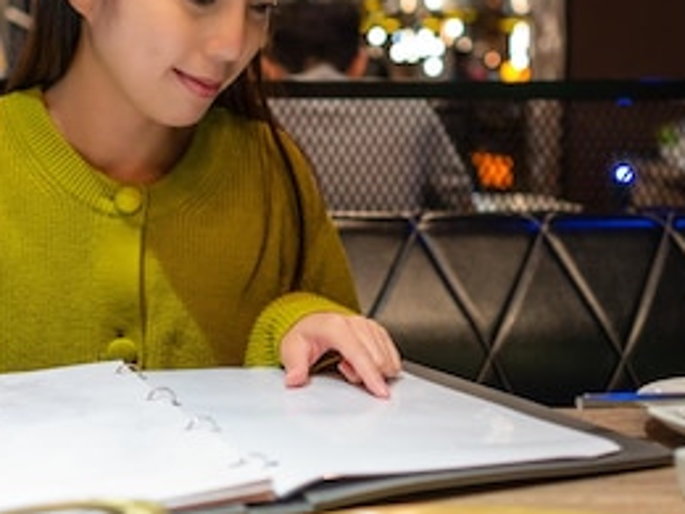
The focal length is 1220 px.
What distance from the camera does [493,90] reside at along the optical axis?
8.20 ft

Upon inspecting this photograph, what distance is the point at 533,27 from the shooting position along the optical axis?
11.6 metres

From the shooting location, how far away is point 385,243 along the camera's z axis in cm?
208

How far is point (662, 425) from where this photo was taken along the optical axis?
1052 millimetres

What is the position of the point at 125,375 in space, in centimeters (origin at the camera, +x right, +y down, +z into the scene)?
(-19, 10, 105)

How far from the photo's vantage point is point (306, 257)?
160 centimetres

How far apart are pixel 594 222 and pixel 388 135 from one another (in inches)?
28.5

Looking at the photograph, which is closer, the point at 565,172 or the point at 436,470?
the point at 436,470

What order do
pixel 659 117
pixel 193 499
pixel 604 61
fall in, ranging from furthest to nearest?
1. pixel 604 61
2. pixel 659 117
3. pixel 193 499

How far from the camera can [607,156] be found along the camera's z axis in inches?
106

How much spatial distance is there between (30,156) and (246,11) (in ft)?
1.06

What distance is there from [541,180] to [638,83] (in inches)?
24.3

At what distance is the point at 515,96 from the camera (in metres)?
2.48

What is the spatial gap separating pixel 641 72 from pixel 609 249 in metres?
8.19

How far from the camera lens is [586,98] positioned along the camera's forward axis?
249 centimetres

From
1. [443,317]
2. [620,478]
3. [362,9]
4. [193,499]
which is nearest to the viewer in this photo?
[193,499]

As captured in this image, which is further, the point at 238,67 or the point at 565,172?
the point at 565,172

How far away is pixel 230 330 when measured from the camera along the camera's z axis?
4.99 ft

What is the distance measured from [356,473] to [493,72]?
16902mm

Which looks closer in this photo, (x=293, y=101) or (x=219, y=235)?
(x=219, y=235)

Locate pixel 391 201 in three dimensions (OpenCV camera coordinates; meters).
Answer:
(0.11, -0.13, 2.79)

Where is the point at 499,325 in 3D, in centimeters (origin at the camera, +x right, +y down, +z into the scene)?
(26, 11, 206)

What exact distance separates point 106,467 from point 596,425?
1.41ft
